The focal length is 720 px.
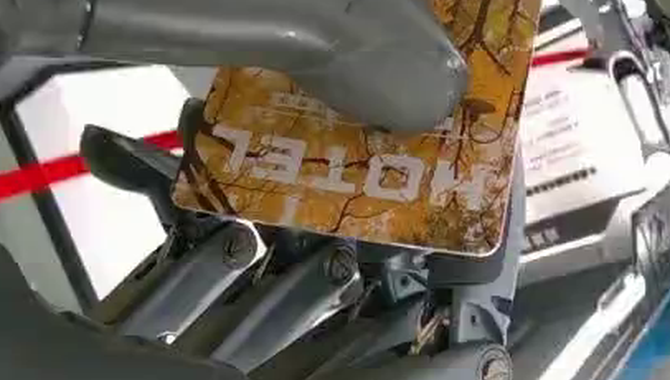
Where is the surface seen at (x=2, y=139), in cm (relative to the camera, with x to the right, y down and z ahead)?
(-164.0, -24.7, 388.6)

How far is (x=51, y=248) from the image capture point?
386.9 cm

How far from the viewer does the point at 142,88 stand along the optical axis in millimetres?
3849

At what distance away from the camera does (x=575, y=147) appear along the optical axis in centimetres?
696.2

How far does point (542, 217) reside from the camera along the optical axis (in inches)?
287.23

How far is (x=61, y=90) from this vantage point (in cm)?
357.4

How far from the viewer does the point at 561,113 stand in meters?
6.980

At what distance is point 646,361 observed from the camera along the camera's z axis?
3918mm

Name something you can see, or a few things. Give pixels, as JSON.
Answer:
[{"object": "card", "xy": [400, 177]}]

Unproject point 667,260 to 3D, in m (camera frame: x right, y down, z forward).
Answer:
(2.243, 0.473, 4.512)

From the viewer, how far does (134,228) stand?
354.9 cm
